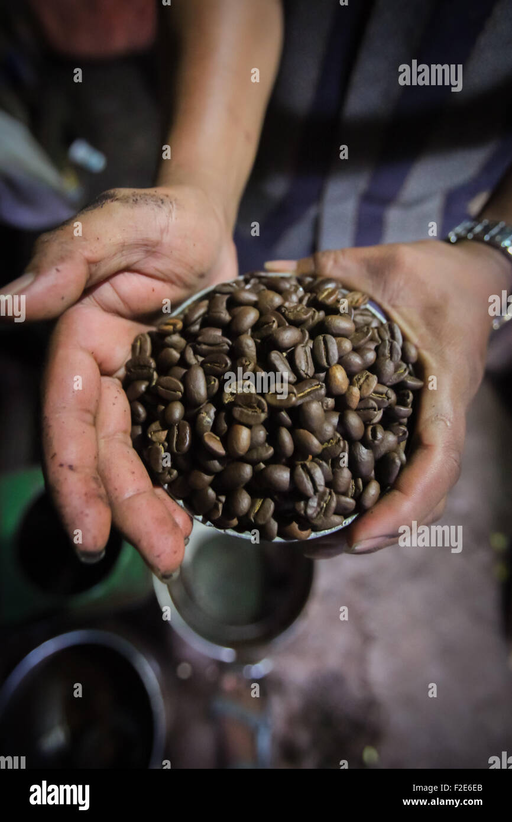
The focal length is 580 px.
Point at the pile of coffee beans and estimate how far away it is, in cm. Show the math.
Location: (273, 405)
Edge pixels: (132, 410), (411, 400)
Apparent size = sqrt((411 - 132)**2 + (410 - 400)**2) = 279 px
True size ~ 11.3 cm
Depth = focal length * true size / apparent size = 580 * 11.3 / 279 = 23.5 cm
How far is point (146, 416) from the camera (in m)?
0.251
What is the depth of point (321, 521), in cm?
22.6
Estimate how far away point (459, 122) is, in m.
0.279
